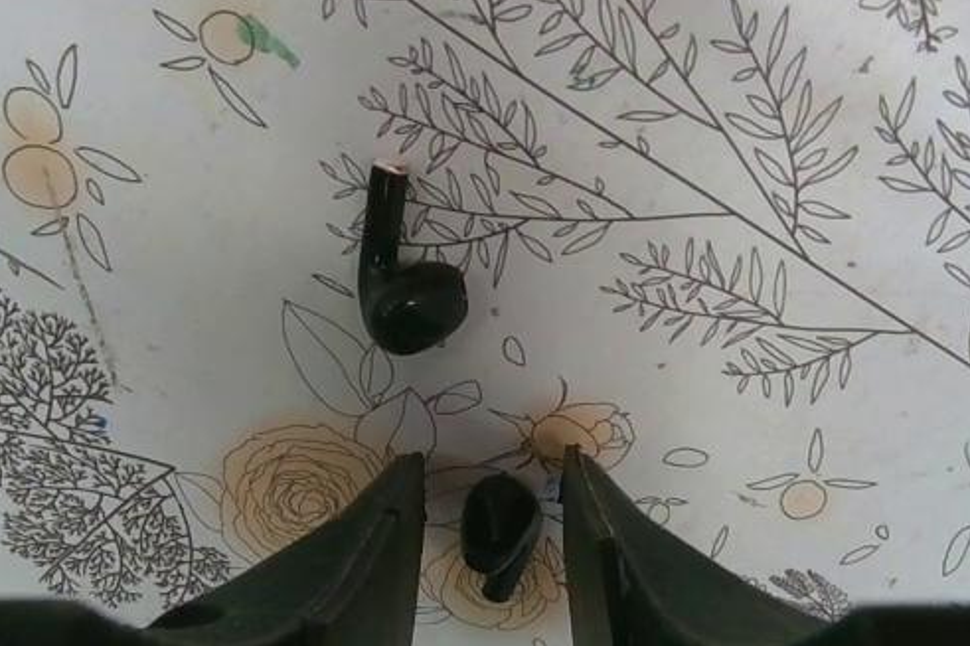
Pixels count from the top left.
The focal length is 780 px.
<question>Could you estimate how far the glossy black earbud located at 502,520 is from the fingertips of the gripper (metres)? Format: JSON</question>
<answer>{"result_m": 0.011}</answer>
